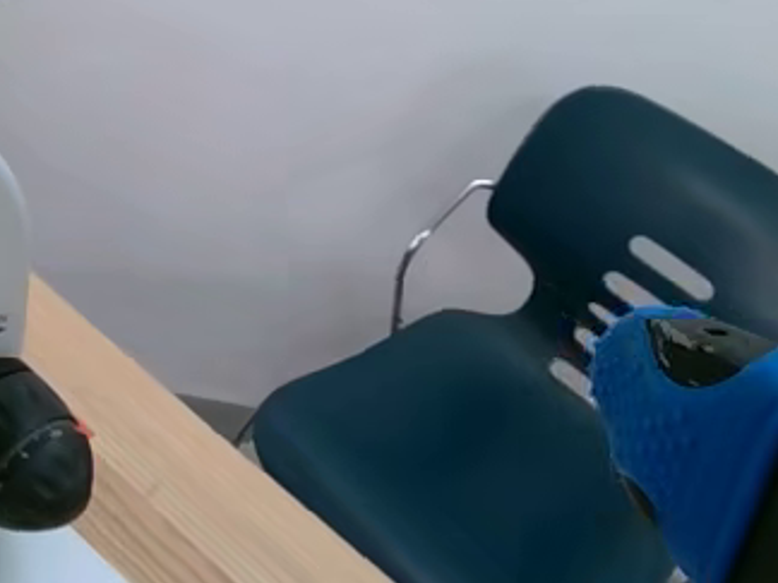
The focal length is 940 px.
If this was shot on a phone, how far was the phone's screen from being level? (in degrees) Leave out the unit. 57
